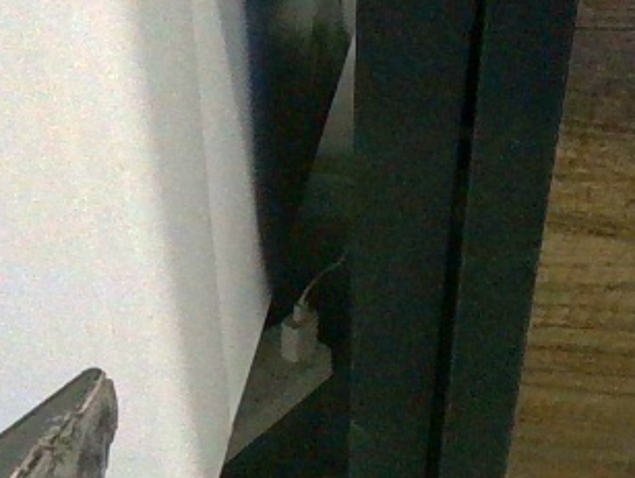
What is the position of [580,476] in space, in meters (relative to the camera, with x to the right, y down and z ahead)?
(0.130, 0.118, 0.402)

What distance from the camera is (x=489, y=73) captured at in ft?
0.943

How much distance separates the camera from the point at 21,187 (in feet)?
0.885

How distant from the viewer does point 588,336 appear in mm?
356

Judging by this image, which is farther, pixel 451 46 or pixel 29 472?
pixel 451 46

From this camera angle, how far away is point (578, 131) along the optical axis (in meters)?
0.306

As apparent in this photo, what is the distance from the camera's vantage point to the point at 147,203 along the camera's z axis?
27.8 cm

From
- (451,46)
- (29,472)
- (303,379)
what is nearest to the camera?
(29,472)

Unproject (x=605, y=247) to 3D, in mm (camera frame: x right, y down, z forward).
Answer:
(118, 3, 332)

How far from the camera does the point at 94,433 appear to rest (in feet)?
0.314

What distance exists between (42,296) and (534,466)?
24.8 cm

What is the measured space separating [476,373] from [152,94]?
19.2cm

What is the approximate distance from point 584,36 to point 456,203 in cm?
8.1

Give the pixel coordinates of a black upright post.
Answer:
[412, 245]

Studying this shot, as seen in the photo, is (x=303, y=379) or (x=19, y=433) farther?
(x=303, y=379)

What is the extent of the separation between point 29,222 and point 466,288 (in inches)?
6.72

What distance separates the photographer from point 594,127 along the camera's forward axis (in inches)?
11.99

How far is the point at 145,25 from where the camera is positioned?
0.255 metres
